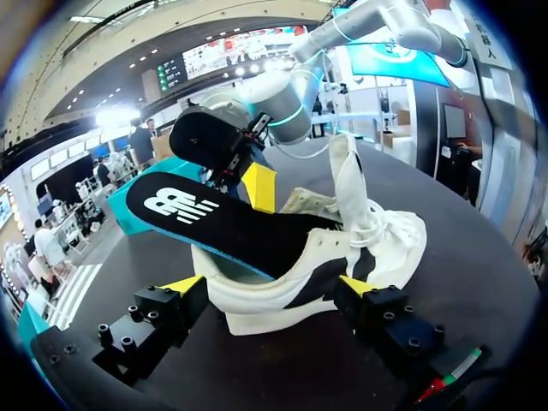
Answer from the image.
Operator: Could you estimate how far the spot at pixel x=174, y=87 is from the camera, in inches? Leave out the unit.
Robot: 188.7
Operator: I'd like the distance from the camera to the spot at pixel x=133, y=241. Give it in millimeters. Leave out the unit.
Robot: 403
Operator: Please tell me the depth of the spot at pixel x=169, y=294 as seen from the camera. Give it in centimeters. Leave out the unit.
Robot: 6.9
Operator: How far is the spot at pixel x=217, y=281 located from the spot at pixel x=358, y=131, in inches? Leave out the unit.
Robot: 194.7
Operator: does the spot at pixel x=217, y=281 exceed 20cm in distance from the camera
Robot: No
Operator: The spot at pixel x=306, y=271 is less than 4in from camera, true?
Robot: No
